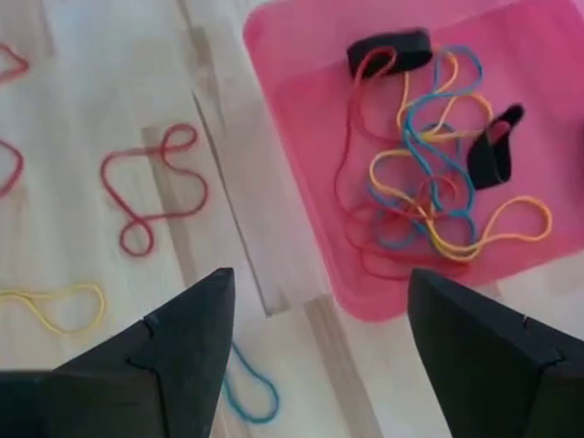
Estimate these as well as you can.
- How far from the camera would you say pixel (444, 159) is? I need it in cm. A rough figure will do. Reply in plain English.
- Roughly 27 cm.
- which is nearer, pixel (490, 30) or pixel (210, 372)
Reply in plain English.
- Looks like pixel (210, 372).
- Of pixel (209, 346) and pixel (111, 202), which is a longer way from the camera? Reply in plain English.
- Pixel (111, 202) is further away.
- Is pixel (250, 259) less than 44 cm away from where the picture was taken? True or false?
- True.
